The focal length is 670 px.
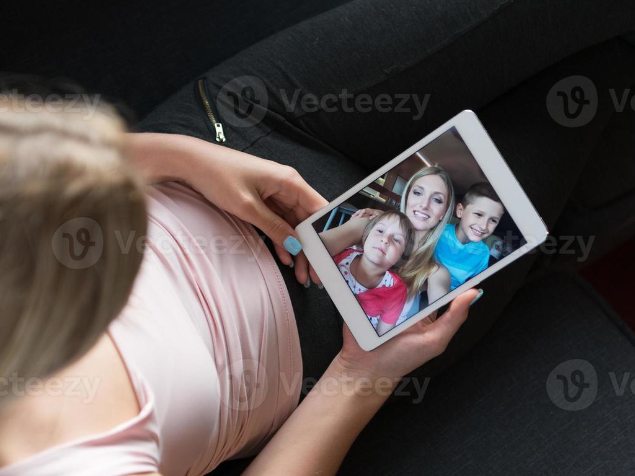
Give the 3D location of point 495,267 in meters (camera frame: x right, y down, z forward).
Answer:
(0.22, 0.04, 0.84)

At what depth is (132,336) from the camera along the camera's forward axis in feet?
2.33

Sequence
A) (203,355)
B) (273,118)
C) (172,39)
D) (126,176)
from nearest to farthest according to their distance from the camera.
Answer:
(126,176), (203,355), (273,118), (172,39)

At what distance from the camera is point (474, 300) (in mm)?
934

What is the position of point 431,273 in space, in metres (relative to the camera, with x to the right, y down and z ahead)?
(0.15, 0.05, 0.86)

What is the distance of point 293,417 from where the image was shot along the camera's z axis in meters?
0.88

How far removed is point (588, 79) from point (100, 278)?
0.85m

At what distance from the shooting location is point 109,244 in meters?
0.52

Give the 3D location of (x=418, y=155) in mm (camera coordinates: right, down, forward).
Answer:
(132, -108, 881)

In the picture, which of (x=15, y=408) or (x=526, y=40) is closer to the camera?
(x=15, y=408)

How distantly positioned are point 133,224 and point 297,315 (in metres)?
0.41

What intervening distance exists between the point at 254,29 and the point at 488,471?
2.73ft

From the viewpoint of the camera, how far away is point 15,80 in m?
1.09

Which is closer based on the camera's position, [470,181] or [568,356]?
[470,181]

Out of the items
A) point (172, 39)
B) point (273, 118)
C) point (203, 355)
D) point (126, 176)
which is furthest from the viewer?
point (172, 39)

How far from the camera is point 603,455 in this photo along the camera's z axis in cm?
98

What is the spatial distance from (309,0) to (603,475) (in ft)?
3.04

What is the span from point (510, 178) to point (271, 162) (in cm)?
31

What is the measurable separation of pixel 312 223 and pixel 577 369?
49cm

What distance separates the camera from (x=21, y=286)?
48 centimetres

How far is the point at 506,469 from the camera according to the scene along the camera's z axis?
38.2 inches

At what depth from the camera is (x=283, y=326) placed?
0.87m
